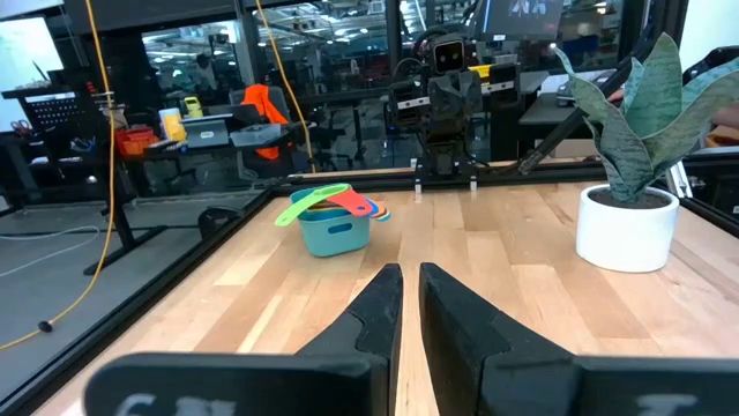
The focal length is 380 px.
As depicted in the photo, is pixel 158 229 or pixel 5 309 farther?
pixel 158 229

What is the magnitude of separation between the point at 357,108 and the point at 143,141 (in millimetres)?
1741

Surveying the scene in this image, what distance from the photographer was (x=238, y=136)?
1.963 m

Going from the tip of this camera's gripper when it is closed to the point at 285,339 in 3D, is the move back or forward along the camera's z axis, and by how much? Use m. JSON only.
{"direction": "forward", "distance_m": 0.260}

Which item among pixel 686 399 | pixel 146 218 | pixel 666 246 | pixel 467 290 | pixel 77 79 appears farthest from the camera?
pixel 146 218

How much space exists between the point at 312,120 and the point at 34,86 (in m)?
1.839

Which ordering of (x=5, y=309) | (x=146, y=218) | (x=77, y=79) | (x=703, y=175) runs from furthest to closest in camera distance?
(x=146, y=218) > (x=5, y=309) > (x=77, y=79) > (x=703, y=175)

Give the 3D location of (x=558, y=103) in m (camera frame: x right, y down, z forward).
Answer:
(0.566, -0.332, 1.135)

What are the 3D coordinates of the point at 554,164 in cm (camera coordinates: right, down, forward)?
(36.0, -9.4, 73.6)

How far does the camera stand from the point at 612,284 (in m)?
0.395

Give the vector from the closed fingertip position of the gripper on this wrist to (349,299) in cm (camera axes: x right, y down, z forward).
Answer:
(-3.7, 8.0, 31.2)

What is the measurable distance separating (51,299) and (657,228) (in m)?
2.795

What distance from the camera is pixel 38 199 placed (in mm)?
3732

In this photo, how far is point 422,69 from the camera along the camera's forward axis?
56.0 centimetres

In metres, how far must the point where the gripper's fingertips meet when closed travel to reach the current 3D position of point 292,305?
0.341

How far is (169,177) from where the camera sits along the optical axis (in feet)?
11.716

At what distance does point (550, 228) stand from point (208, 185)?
140.47 inches

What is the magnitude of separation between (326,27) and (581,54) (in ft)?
7.097

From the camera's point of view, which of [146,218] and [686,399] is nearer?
[686,399]

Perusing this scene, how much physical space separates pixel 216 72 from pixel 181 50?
0.343 m

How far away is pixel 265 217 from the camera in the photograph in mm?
694

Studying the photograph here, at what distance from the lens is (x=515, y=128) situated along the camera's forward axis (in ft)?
3.308

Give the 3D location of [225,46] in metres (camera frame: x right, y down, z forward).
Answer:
(-1.315, -1.475, 3.317)

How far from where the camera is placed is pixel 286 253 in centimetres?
55.1

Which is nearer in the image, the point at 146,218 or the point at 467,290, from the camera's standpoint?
the point at 467,290

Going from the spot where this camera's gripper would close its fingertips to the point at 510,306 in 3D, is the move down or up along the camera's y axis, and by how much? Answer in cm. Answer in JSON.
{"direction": "down", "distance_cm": 7.8}

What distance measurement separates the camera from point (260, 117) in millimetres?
2202
